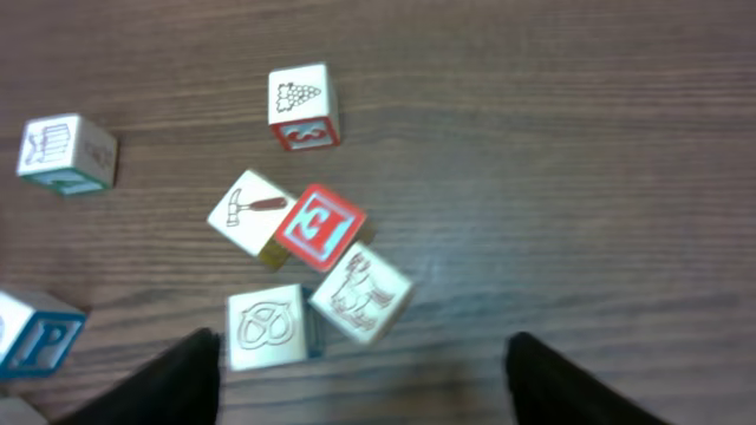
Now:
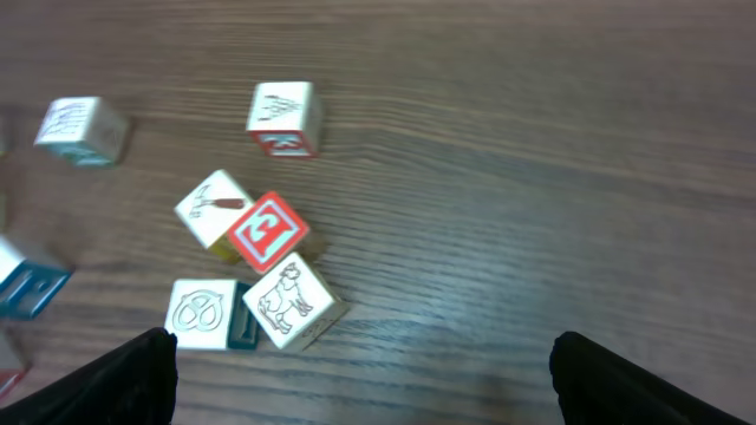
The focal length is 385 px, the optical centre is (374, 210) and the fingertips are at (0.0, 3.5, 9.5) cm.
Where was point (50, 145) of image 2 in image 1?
[32, 177]
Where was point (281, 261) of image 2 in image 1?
[344, 254]
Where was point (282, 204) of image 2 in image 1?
[331, 195]
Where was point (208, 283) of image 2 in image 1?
[267, 294]
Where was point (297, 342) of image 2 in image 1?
[378, 337]
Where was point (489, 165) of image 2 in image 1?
[520, 125]
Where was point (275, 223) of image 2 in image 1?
[327, 216]
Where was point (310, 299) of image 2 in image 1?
[388, 288]
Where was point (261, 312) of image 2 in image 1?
[337, 312]
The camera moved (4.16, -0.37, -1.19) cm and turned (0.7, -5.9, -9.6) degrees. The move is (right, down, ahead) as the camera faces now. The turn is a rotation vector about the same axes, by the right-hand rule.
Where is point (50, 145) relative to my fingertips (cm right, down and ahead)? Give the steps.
Match in image 1: (32, 177)
Lens distortion: small
Corrected for the turn = (32, 177) rotated by (-0.7, 5.9, 9.6) degrees = (106, 135)
Parallax in x = 106 − 50 = 56 px
Pixels from centre = 106 − 374 = -268 px
Depth = (focal length × move right − pixels from centre × move ahead) / parallax = (385 × 4.16 − (-268) × (-1.19)) / 56 = (1601.6 − 318.92) / 56 = 1282.68 / 56 = 22.9 cm
Right of the camera ≈ -19.6 cm
Down from the camera ≈ -3.9 cm
From the fingertips = (right, down, depth) − fingertips = (-19.6, -3.9, 22.9) − (0.0, 3.5, 9.5) = (-19.6, -7.4, 13.4) cm
Between the fingers? no
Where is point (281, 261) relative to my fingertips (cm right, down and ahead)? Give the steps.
Match in image 1: (344, 254)
Lens distortion: small
Corrected for the turn = (344, 254) rotated by (-0.7, 5.9, 9.6) degrees = (376, 256)
Parallax in x = 376 − 281 = 95 px
Pixels from centre = 376 − 374 = 2 px
Depth = (focal length × move right − pixels from centre × move ahead) / parallax = (385 × 4.16 − 2 × (-1.19)) / 95 = (1601.6 − (-2.38)) / 95 = 1603.98 / 95 = 16.9 cm
Right of the camera = (x − centre x) × depth / focal length = (281 − 374) × 16.9 / 385 = -4.1 cm
Down from the camera = (y − centre y) × depth / focal length = (261 − 210) × 16.9 / 385 = 2.2 cm
From the fingertips = (right, down, depth) − fingertips = (-4.1, 2.2, 16.9) − (0.0, 3.5, 9.5) = (-4.1, -1.3, 7.4) cm
Between the fingers? no
